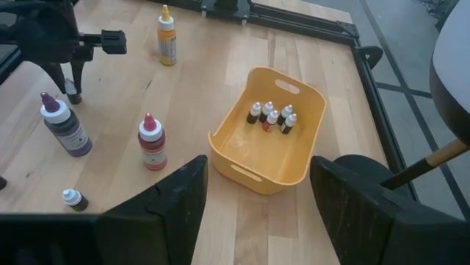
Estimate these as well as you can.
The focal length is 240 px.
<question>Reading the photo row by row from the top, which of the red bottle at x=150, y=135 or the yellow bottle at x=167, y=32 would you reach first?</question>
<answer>the yellow bottle</answer>
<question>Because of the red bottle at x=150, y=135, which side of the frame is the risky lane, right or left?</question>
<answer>left</answer>
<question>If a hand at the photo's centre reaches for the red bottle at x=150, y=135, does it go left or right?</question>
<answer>left</answer>
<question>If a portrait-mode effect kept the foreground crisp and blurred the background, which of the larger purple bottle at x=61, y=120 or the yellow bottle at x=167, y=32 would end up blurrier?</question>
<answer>the yellow bottle</answer>
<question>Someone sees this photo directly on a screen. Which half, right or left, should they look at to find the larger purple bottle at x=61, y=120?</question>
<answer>left</answer>
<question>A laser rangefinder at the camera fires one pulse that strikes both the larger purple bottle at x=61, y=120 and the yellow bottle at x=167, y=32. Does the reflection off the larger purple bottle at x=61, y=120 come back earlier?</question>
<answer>yes</answer>
